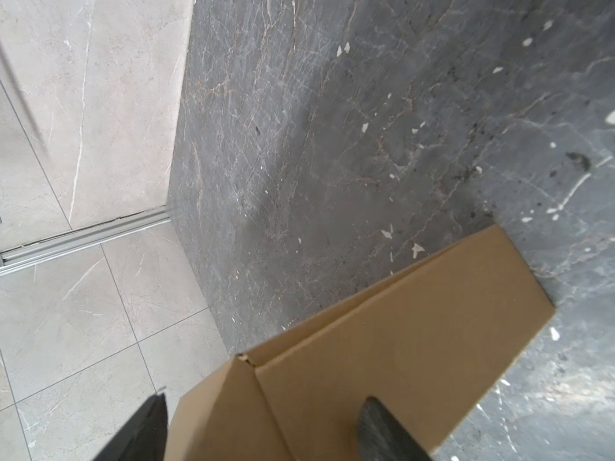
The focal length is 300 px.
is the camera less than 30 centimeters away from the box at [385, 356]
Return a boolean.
true

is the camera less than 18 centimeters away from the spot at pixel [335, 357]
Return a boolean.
true

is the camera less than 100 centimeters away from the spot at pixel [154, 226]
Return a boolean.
true

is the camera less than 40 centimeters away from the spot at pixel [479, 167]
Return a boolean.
true

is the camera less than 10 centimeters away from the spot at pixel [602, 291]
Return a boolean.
false

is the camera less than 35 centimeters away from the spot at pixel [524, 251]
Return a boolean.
true

